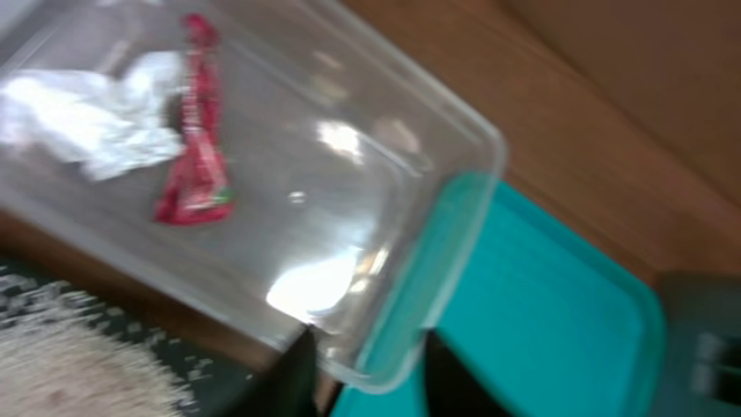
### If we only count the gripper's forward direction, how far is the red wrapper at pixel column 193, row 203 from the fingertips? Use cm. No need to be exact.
16 cm

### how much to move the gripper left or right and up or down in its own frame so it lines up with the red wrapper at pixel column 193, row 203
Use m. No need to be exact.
left: 0.12 m, down: 0.04 m

